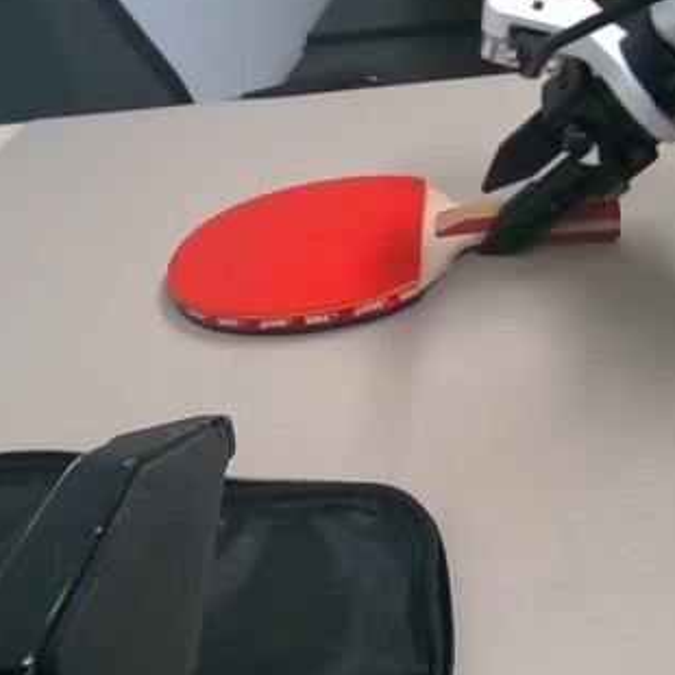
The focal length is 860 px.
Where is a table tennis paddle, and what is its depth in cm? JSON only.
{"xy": [332, 253], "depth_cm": 47.9}
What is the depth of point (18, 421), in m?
0.422
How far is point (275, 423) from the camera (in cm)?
39.1
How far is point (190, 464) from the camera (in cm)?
8.9
